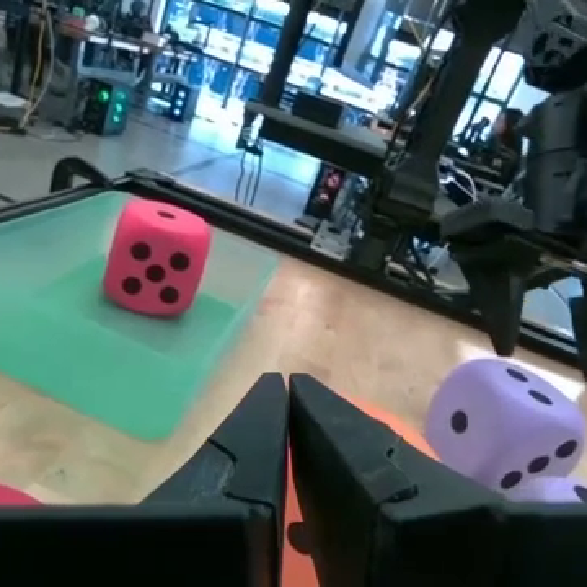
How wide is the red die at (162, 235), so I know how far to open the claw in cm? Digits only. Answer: 7.8
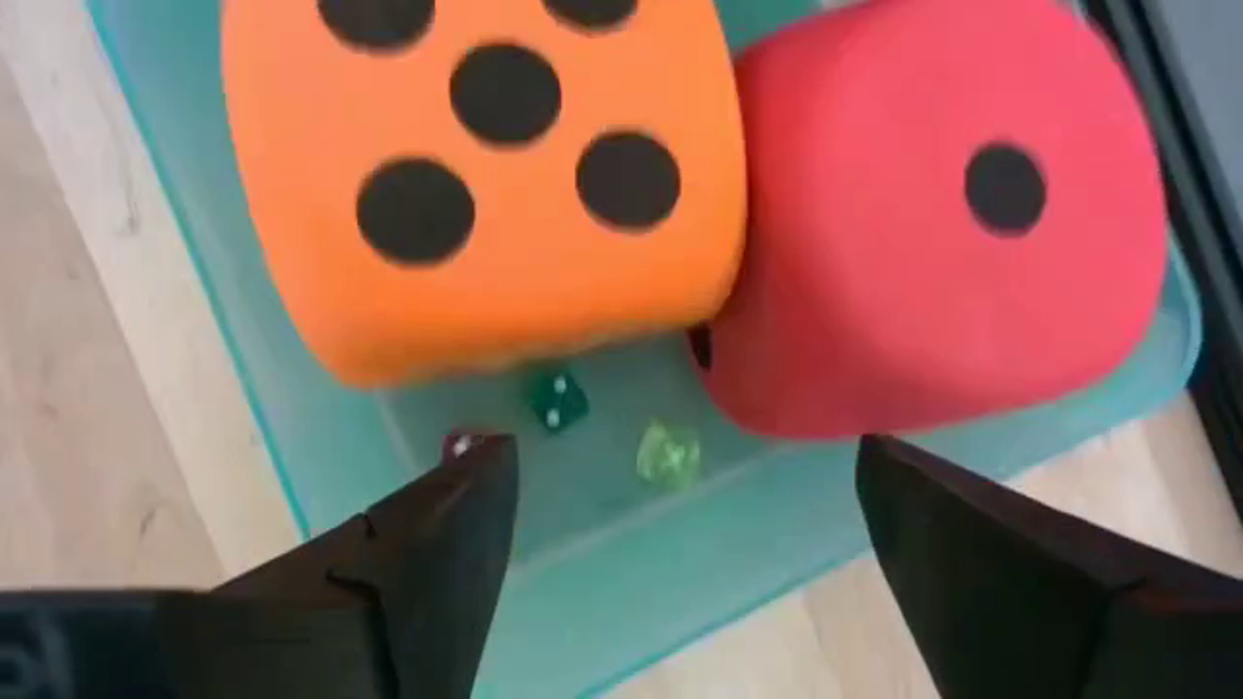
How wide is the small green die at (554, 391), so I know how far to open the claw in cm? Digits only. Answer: 1.4
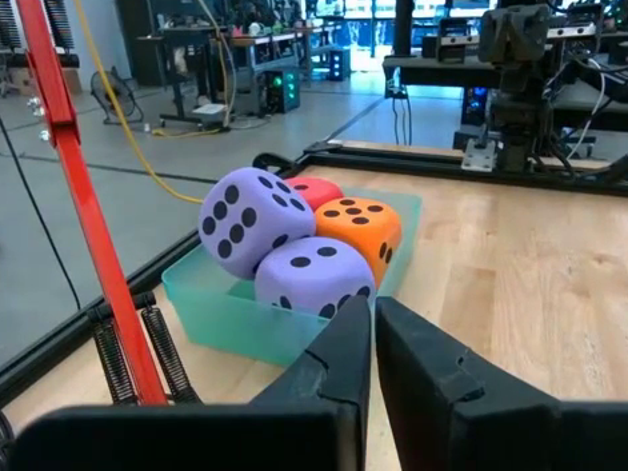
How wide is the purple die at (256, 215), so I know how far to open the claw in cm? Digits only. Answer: 9.3
